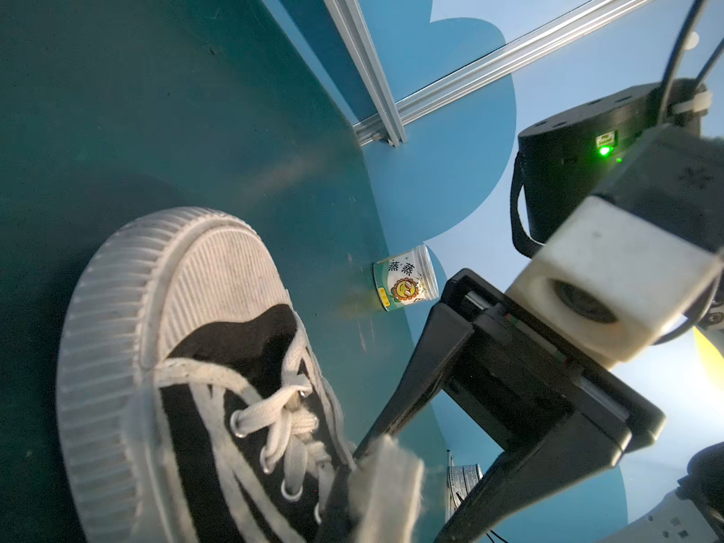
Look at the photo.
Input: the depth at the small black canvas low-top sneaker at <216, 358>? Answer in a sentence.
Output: It's about 9.6 centimetres away.
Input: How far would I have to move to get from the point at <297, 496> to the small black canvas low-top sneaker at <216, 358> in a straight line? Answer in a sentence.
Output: I get 5.3 centimetres.
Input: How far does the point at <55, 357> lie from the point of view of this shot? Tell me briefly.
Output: Approximately 8.7 centimetres.
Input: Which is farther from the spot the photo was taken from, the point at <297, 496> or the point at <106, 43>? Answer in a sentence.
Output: The point at <106, 43> lies farther out.
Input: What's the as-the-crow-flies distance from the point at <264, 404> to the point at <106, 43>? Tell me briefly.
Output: roughly 16.0 centimetres
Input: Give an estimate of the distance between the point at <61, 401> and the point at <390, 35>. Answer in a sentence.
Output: It's about 60.4 centimetres.
